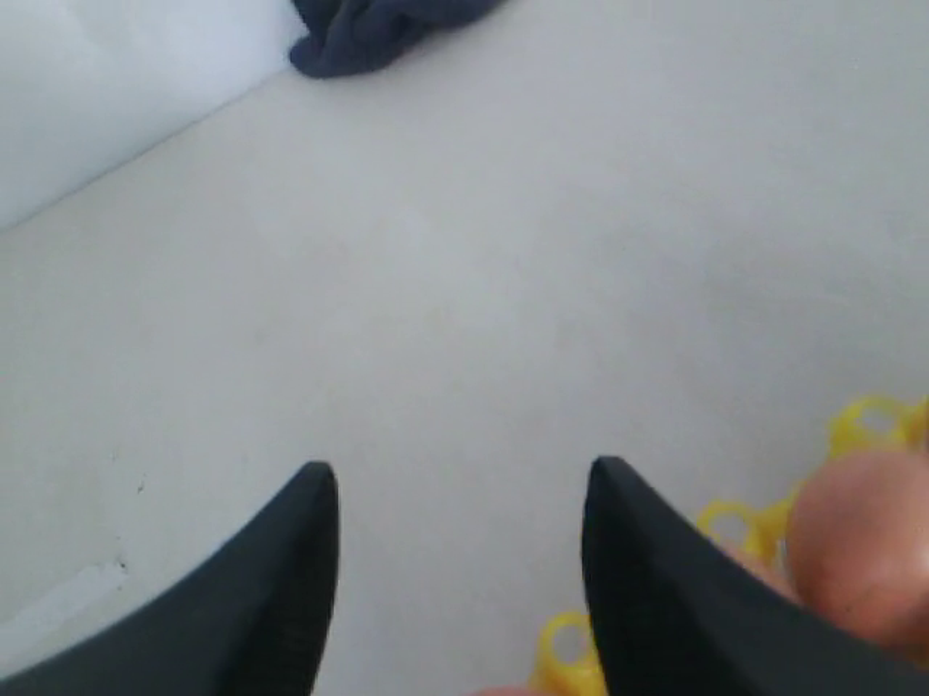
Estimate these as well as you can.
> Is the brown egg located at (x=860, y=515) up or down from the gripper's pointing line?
Down.
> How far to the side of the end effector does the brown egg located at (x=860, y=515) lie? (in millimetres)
87 millimetres to the right.
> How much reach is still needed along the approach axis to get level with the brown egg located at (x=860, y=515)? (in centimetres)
Approx. 2.9 centimetres.
